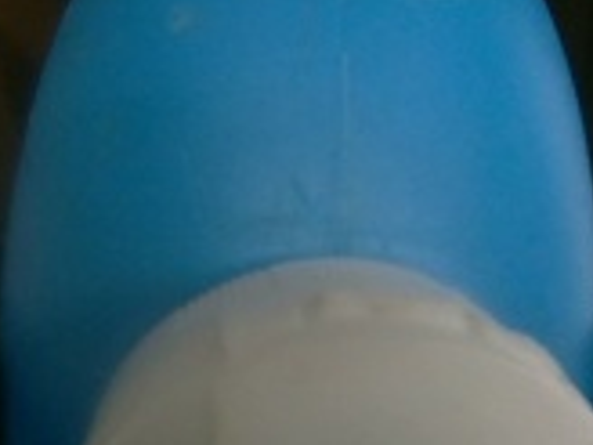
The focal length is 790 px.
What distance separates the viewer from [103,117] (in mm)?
73

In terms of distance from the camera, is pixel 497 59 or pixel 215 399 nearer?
pixel 215 399

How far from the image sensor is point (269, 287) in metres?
0.07

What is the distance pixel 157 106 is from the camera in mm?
72

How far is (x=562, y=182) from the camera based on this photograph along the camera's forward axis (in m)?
0.08

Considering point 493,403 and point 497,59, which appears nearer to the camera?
point 493,403

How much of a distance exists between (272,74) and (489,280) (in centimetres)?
2.7

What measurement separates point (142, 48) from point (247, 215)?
20 mm

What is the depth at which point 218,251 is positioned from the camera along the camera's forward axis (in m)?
0.07

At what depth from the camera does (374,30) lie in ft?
0.25

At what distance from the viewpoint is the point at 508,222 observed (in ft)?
0.25

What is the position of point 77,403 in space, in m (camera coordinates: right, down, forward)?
(-0.020, 0.017, 0.070)

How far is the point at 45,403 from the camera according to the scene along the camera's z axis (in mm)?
72

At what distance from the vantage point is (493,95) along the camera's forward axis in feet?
0.25

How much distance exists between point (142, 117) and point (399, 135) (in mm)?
24

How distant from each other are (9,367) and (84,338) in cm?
1.1

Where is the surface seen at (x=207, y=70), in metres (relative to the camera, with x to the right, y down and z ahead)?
(-0.008, -0.014, 0.073)

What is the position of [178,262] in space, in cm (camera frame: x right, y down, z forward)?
(-1.1, 0.4, 6.9)
